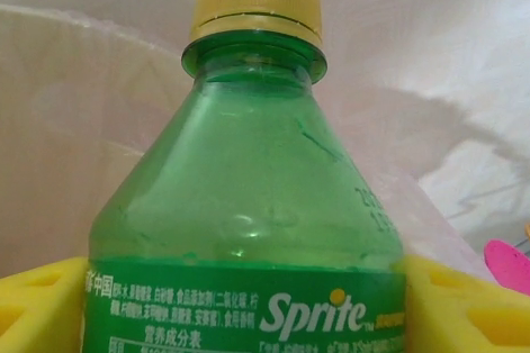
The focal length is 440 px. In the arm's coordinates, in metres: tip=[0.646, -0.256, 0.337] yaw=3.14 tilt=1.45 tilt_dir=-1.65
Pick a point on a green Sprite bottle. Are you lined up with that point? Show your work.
Green Sprite bottle: pixel (248, 202)
Where the gripper would land if lowered straight down: (239, 281)
Gap right in the picture ≈ -0.015 m (as if seen from straight overhead; perspective puts the point's pixel right of the landing spot)
Gap up in the picture ≈ -0.006 m (as if seen from straight overhead; perspective puts the point's pixel above the landing spot)
Picture right, in the arm's axes = (cos(yaw), sin(yaw)) = (cos(3.14), sin(3.14)) = (-1.000, 0.002)
Picture up, in the arm's axes = (-sin(yaw), cos(yaw)) = (-0.002, -1.000)
Move = gap right × picture right + gap up × picture up = -0.015 × (-1.000, 0.002) + (-0.006) × (-0.002, -1.000) = (0.015, 0.006) m
Goal = tip + move = (0.646, -0.256) + (0.015, 0.006) = (0.661, -0.250) m
Distance to move = √(0.015² + 0.006²) = 0.016 m
Lined up (within 0.02 m)? 0.016 < 0.02, so yes
